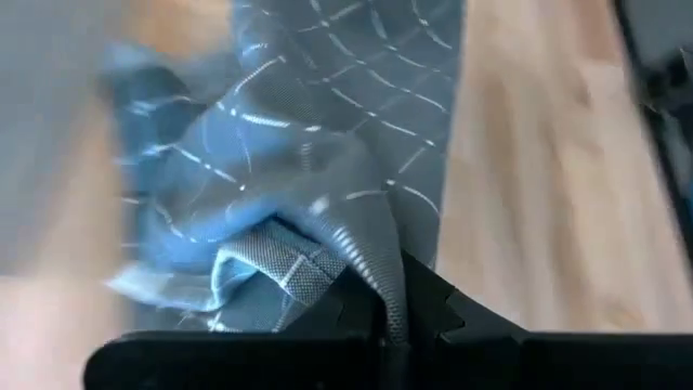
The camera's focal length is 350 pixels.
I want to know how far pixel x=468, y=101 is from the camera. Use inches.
12.4 inches
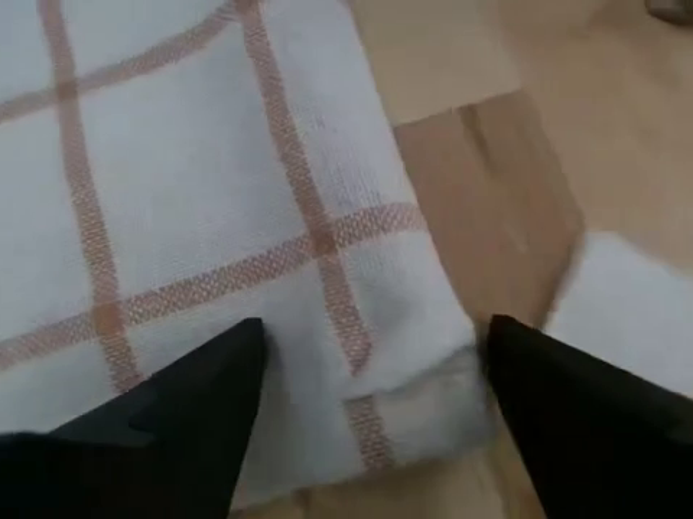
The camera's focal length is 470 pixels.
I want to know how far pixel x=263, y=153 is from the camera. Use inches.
4.6 inches
